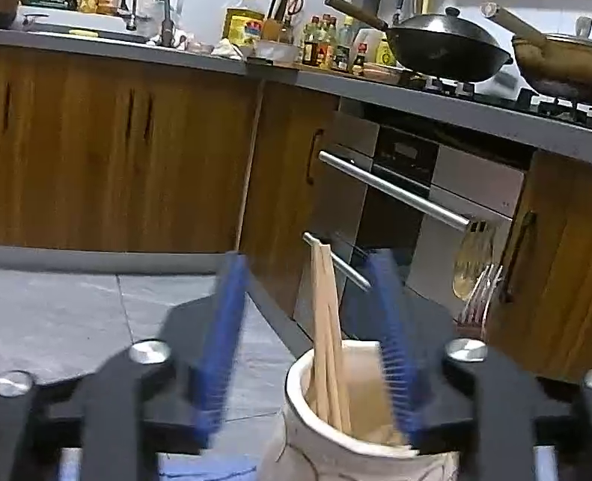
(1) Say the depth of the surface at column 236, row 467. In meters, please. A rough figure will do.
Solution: 0.30 m.
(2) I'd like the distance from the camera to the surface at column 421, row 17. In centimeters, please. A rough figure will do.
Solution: 106 cm.
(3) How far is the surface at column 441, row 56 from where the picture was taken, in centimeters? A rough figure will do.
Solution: 106 cm.
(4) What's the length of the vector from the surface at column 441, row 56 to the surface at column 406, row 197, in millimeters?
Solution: 492 mm.
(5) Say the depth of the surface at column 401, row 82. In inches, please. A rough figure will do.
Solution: 48 in.
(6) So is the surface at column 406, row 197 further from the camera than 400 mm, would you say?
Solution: Yep.
